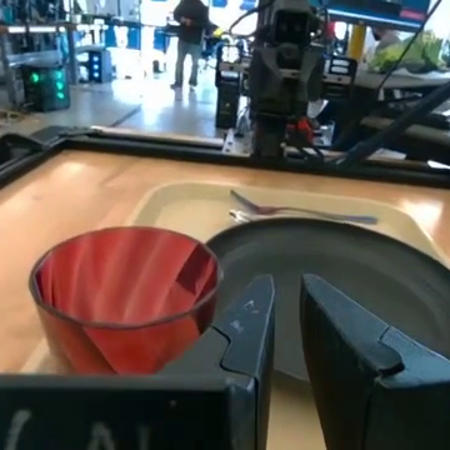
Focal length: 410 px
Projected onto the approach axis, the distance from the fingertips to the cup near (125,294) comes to 116 millimetres.
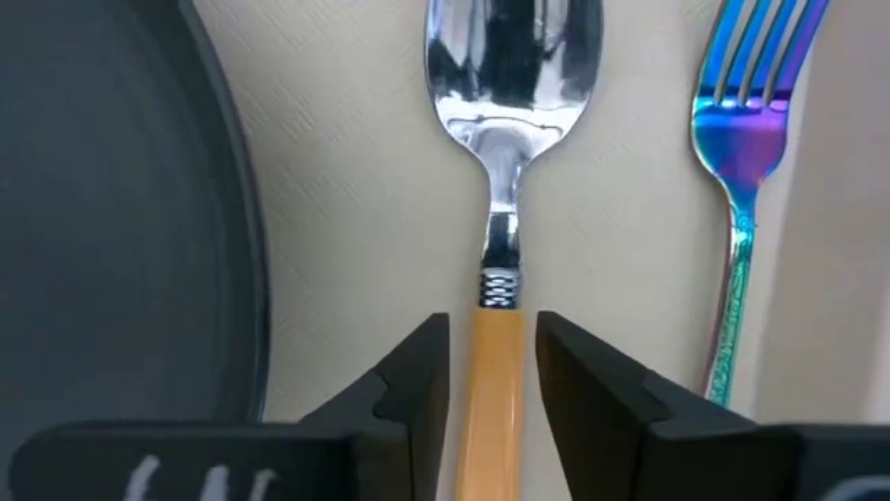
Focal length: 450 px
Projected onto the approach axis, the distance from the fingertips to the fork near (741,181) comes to 19 millimetres.
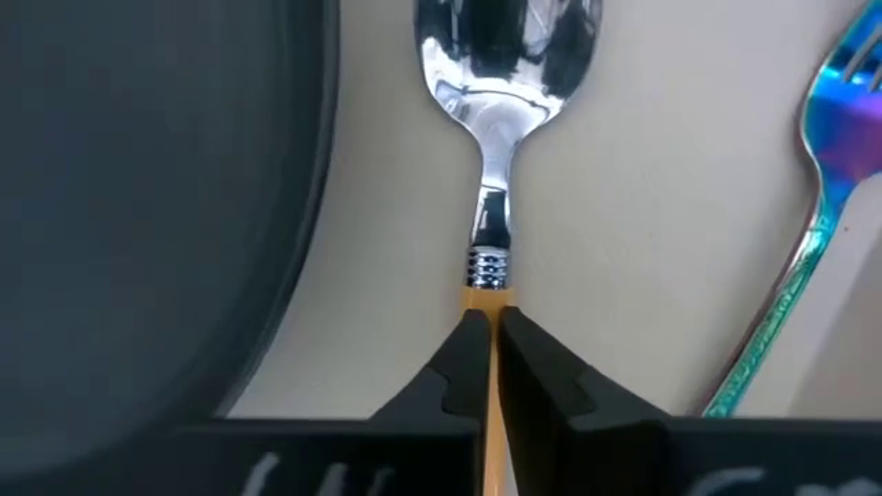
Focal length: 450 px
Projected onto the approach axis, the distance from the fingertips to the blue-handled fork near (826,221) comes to 8 millimetres.
